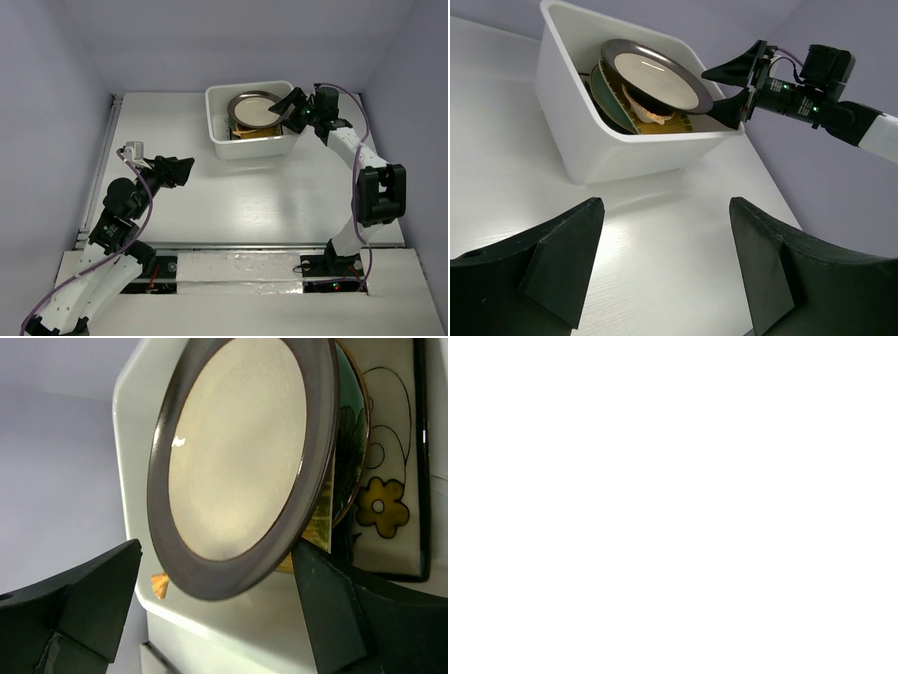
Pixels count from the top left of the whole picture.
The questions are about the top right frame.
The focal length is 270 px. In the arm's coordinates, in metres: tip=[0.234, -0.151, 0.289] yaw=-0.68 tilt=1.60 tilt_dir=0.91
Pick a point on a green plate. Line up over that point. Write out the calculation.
Green plate: pixel (607, 98)
Going straight down, the gripper lands at: (540, 316)
Offset right in the picture ≈ -0.011 m, after correcting for the viewing angle (in raw pixels, the point is right of the landing spot)
Offset up in the picture ≈ 0.310 m
Picture right, in the arm's axes = (cos(yaw), sin(yaw)) = (cos(-0.68), sin(-0.68)) = (0.778, -0.629)
Picture up, in the arm's axes = (-sin(yaw), cos(yaw)) = (0.629, 0.778)
Move = offset right * picture right + offset up * picture up = -0.011 * (0.778, -0.629) + 0.310 * (0.629, 0.778) = (0.186, 0.248) m
New position = tip + move = (0.234, -0.151) + (0.186, 0.248) = (0.420, 0.097) m
Distance to move = sqrt(0.186^2 + 0.248^2) = 0.310 m
Lined up already (within 0.02 m)? 0.310 >= 0.02, so no
